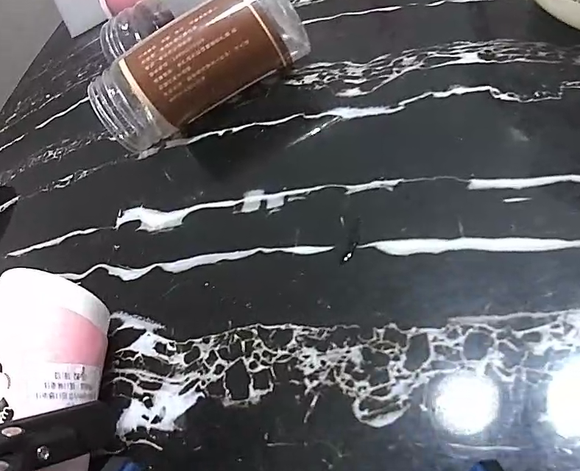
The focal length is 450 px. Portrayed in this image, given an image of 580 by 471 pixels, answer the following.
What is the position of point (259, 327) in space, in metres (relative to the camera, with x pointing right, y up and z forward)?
(-0.012, -0.037, 0.177)

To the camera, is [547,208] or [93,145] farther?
[93,145]

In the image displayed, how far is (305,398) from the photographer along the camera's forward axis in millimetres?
154

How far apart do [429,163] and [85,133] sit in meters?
0.27

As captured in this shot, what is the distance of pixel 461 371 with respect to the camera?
0.14m

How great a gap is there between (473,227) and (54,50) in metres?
0.59

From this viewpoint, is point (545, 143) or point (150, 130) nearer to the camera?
point (545, 143)

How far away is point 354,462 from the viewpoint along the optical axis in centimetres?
13.6

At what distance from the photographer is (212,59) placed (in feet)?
0.74

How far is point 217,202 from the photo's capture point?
0.22 metres

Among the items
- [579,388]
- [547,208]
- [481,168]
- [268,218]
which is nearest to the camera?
[579,388]

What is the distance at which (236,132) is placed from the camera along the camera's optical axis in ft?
0.81

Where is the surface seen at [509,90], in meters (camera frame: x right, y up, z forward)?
(0.104, 0.076, 0.195)

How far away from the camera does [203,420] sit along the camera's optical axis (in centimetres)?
16.5

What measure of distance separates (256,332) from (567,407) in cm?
12.0

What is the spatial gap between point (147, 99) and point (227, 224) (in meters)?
0.09

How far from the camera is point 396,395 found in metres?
0.14

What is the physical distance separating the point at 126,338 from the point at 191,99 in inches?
5.15

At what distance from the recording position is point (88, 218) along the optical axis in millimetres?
266

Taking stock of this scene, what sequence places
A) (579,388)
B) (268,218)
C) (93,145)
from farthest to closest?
(93,145) → (268,218) → (579,388)

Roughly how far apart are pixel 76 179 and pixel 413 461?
0.928 ft

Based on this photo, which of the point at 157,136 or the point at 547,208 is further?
the point at 157,136

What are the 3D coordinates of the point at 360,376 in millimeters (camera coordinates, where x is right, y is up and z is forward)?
(25, -49, 151)
